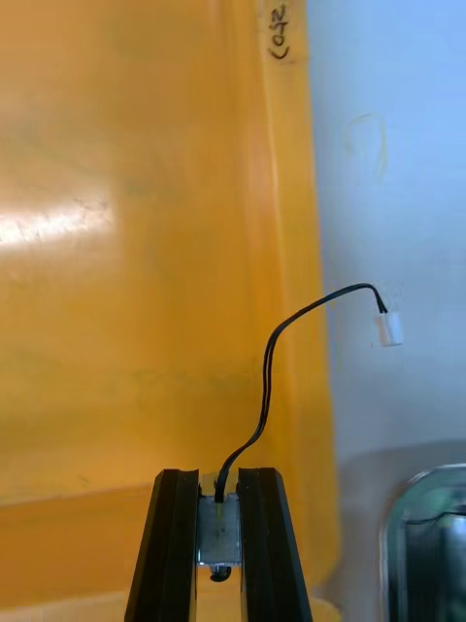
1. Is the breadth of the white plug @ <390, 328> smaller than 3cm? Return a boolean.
true
